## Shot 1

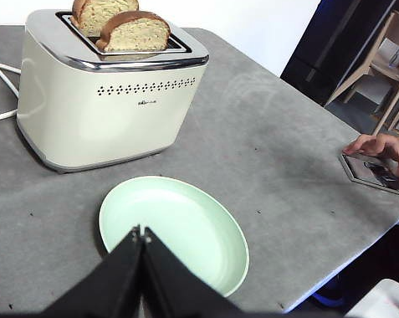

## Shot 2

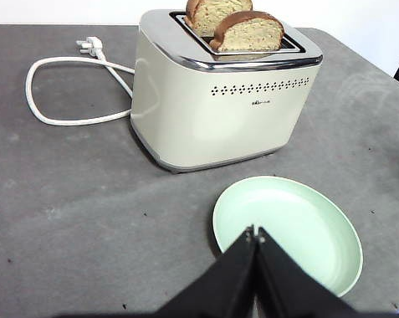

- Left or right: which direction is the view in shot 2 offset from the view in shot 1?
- Left.
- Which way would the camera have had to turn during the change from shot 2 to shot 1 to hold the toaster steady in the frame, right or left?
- Left.
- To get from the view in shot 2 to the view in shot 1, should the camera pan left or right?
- Right.
